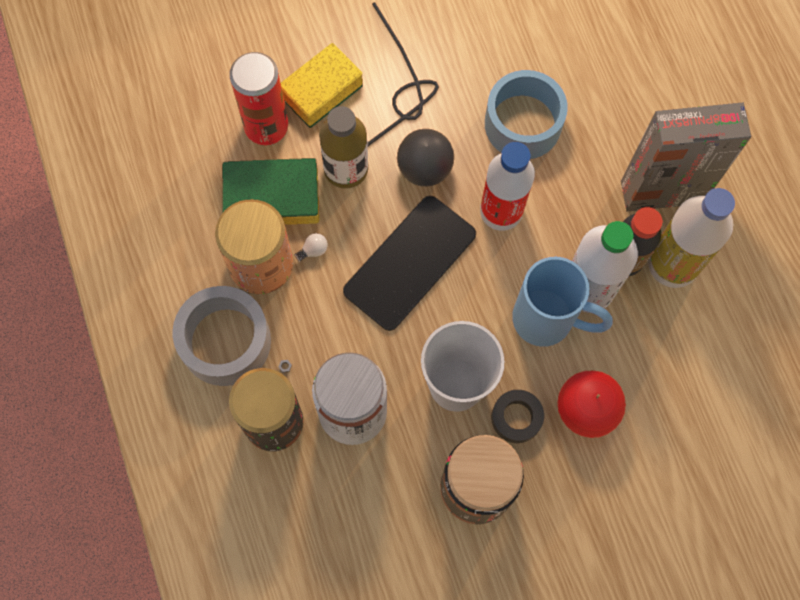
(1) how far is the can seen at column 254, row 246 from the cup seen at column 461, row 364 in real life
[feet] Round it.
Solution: 1
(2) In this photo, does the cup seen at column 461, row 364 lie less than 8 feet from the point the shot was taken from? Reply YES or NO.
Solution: YES
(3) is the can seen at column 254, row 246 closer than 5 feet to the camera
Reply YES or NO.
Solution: YES
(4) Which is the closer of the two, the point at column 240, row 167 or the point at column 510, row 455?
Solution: point at column 510, row 455
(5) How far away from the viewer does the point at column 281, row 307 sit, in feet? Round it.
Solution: 4
